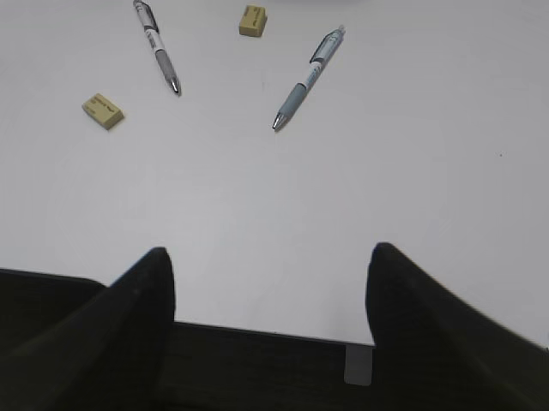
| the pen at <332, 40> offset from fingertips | right by 68 mm; up by 34 mm; forward by 350 mm |
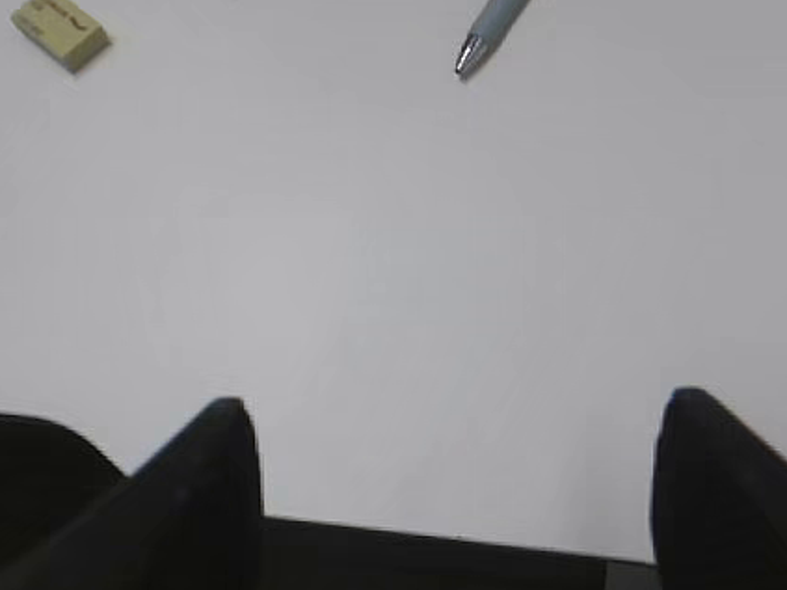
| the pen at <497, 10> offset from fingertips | right by 20 mm; up by 17 mm; forward by 277 mm |
